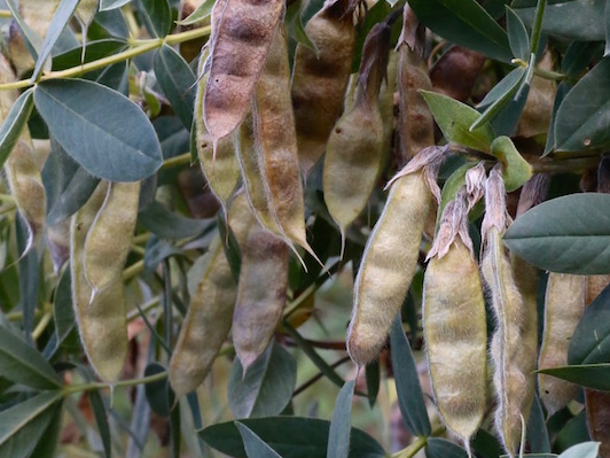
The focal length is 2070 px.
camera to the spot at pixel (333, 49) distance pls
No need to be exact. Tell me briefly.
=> Depth: 64 centimetres.
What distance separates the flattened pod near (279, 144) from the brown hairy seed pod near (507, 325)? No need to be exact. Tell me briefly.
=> Best guess: 9 centimetres.
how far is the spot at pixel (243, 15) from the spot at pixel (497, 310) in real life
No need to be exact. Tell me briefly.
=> Around 11 centimetres.
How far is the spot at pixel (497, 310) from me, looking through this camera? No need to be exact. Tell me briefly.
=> Somewhere near 60 centimetres.
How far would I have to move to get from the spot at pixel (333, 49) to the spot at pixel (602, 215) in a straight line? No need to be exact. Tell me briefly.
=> 10 centimetres or so.
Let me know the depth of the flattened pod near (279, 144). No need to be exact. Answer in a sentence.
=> It's about 62 centimetres away.
